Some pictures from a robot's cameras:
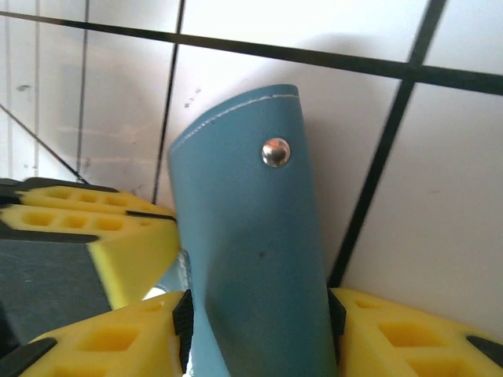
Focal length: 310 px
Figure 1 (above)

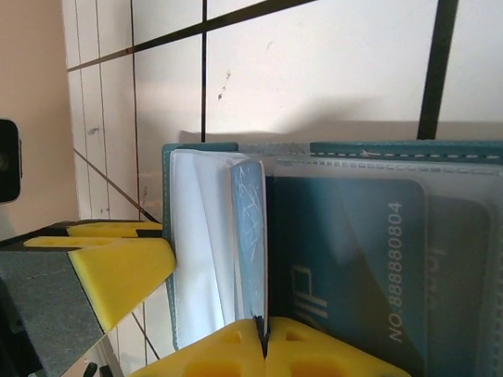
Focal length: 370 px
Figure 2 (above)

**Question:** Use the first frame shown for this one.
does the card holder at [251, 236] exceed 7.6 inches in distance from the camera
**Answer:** no

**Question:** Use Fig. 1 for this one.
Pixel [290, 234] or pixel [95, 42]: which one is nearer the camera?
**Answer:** pixel [290, 234]

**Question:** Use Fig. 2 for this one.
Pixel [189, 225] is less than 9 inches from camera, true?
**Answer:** yes

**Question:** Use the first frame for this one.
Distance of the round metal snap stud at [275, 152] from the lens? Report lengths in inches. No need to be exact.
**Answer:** 3

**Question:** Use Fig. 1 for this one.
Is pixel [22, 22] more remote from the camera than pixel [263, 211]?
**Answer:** yes

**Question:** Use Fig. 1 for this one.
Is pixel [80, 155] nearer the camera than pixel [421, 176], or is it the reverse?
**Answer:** pixel [421, 176]

